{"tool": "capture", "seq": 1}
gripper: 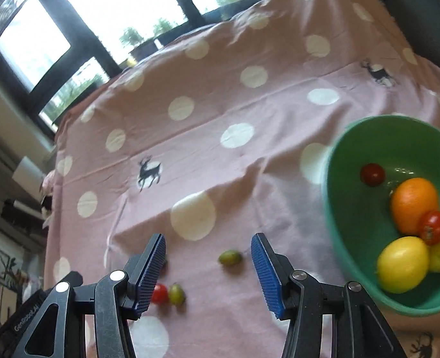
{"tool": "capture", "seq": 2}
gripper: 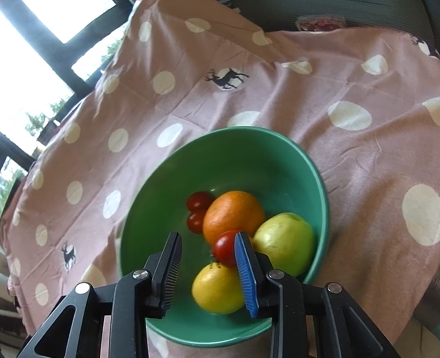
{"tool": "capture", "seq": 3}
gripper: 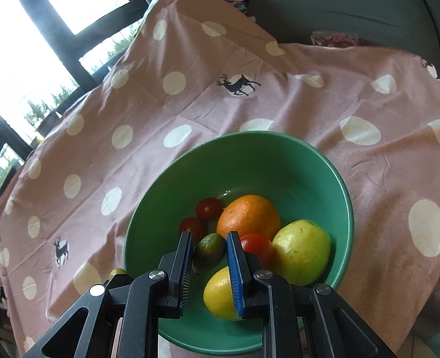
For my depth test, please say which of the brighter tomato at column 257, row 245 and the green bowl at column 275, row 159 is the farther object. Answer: the green bowl
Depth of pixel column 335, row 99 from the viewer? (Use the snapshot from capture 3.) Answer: about 30.3 cm
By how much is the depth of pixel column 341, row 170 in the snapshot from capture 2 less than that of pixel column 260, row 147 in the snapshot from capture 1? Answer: 12.3 cm
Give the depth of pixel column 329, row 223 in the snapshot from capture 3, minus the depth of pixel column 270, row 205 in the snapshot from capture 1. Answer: -6.9 cm
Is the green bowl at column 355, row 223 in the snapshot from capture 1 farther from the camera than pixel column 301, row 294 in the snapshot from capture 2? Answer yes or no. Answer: yes
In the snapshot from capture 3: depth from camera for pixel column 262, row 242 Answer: about 13.6 cm
